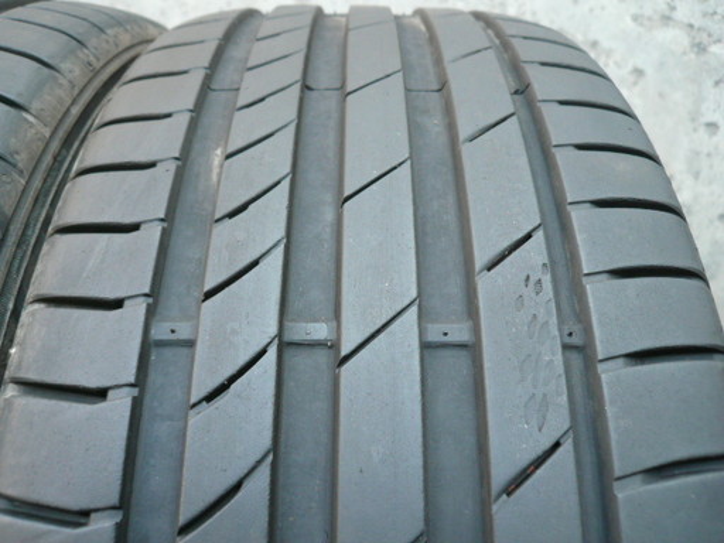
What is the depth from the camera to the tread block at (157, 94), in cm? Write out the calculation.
Edge pixels: (97, 124), (204, 70)
True size parallel to the image plane ~ 4.5 cm
Size in the image = sqrt((204 - 97)**2 + (124 - 70)**2) = 120 px
Focal length ~ 590 px
Depth = focal length * true size / size in the image = 590 * 4.5 / 120 = 22.1 cm
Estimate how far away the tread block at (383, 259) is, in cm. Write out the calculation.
Edge pixels: (408, 163), (342, 355)
True size parallel to the image plane ~ 6.0 cm
Size in the image = sqrt((408 - 342)**2 + (355 - 163)**2) = 203 px
Depth = focal length * true size / size in the image = 590 * 6.0 / 203 = 17.4 cm
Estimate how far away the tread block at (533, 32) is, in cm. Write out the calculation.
Edge pixels: (500, 24), (573, 41)
True size parallel to the image plane ~ 3.4 cm
Size in the image = sqrt((573 - 500)**2 + (41 - 24)**2) = 75 px
Depth = focal length * true size / size in the image = 590 * 3.4 / 75 = 26.7 cm
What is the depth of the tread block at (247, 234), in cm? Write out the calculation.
Edge pixels: (286, 178), (205, 291)
True size parallel to the image plane ~ 4.2 cm
Size in the image = sqrt((286 - 205)**2 + (291 - 178)**2) = 139 px
Depth = focal length * true size / size in the image = 590 * 4.2 / 139 = 17.8 cm
